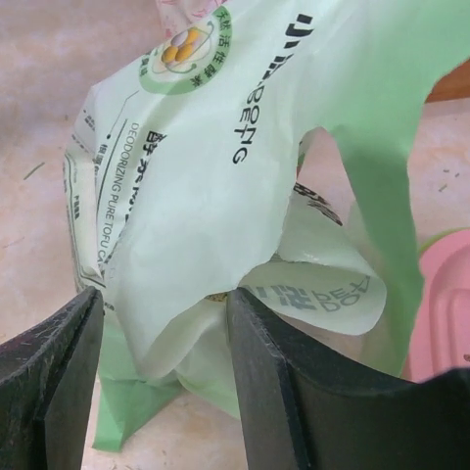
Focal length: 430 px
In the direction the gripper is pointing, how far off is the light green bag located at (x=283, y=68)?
6.6 cm

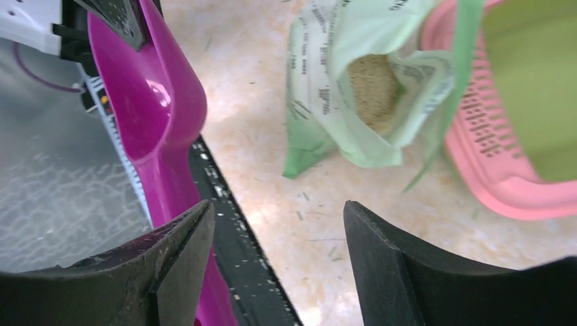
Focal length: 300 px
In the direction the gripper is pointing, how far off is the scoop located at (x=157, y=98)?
7.3 cm

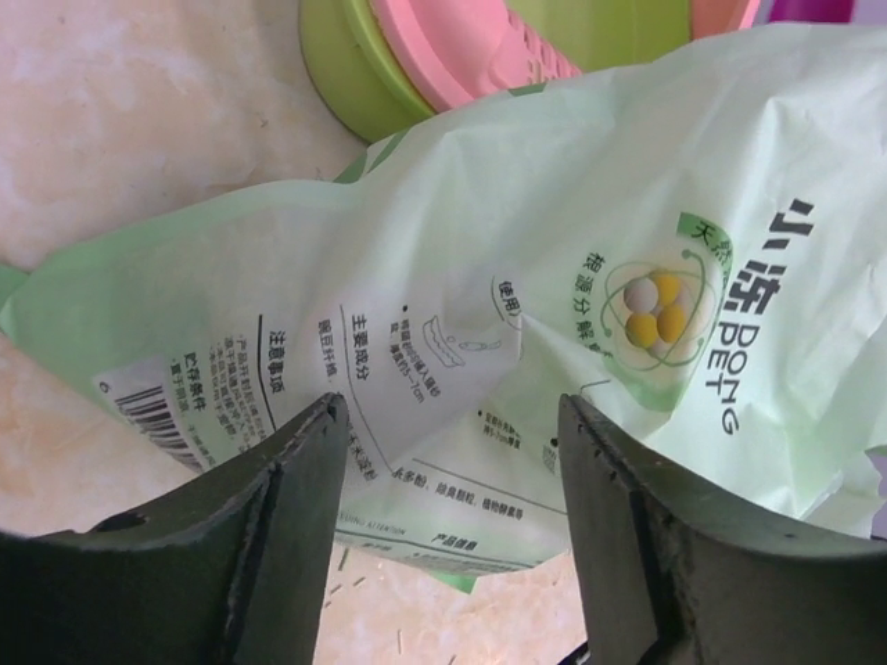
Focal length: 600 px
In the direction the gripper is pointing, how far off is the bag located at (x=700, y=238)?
1.9 cm

